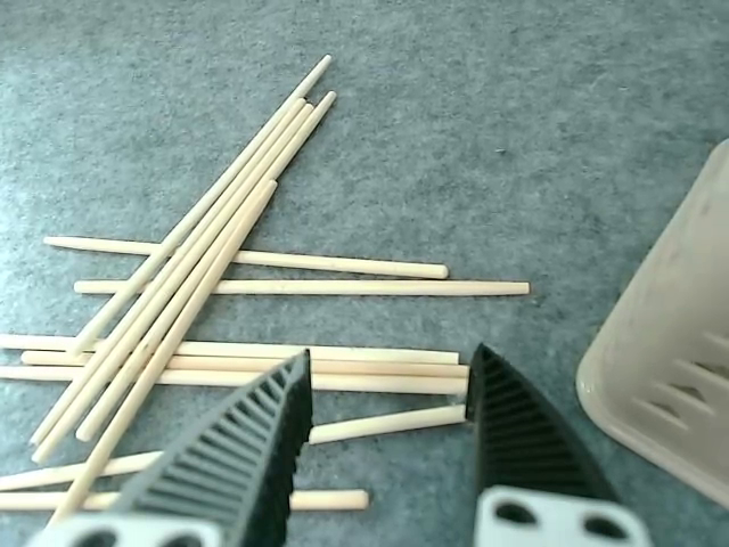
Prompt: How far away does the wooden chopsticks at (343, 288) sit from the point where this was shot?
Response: about 7.9 in

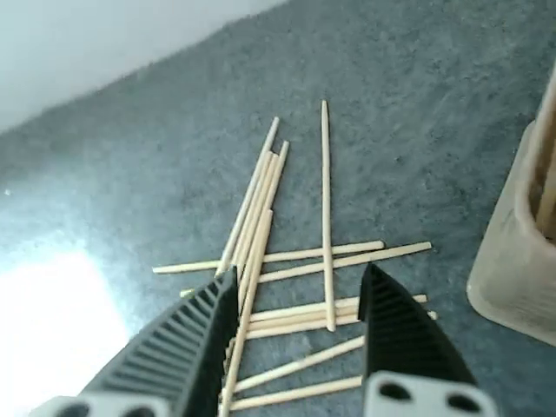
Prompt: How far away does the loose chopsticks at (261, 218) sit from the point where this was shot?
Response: about 12.1 in

